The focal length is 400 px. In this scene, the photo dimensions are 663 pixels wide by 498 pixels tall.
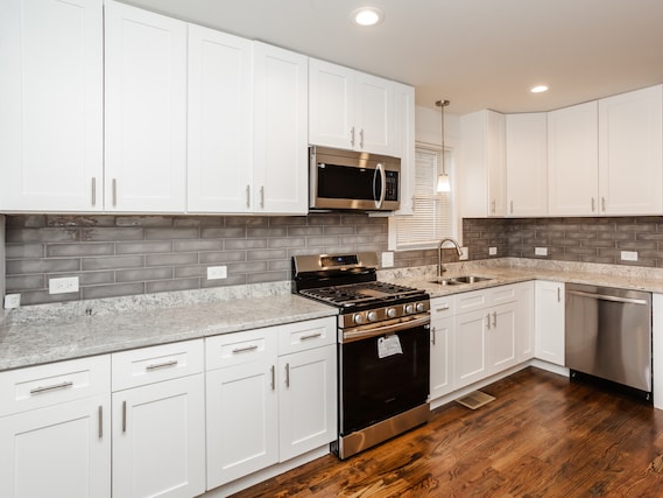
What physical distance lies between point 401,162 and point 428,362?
4.90 feet

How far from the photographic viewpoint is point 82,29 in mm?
1936

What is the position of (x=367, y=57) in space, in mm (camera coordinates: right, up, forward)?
(242, 1265, 2629)

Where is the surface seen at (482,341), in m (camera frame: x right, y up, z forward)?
(1.28, -0.78, 3.31)

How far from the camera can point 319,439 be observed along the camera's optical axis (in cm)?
236

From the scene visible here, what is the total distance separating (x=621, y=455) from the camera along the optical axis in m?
2.36

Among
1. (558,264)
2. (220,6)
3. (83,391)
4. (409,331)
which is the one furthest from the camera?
(558,264)

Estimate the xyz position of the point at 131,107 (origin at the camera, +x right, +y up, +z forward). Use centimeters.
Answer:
(-101, 71, 206)

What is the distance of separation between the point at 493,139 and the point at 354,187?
1.91m

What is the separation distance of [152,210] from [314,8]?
1343mm

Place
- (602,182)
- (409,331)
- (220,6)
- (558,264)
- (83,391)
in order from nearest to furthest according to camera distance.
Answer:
(83,391) < (220,6) < (409,331) < (602,182) < (558,264)

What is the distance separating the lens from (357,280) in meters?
3.21

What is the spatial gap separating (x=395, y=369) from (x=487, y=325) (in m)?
1.19

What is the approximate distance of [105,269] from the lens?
2288mm

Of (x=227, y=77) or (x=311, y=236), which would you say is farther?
(x=311, y=236)

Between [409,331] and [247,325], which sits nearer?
[247,325]

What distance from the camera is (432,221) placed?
13.0ft

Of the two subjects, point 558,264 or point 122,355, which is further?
point 558,264

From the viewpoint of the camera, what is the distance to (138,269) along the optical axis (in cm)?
238

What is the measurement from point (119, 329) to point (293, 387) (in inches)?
37.0

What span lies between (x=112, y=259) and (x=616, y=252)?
421cm

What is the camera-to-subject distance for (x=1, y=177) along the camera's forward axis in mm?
1800

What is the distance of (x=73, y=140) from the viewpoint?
6.34 feet
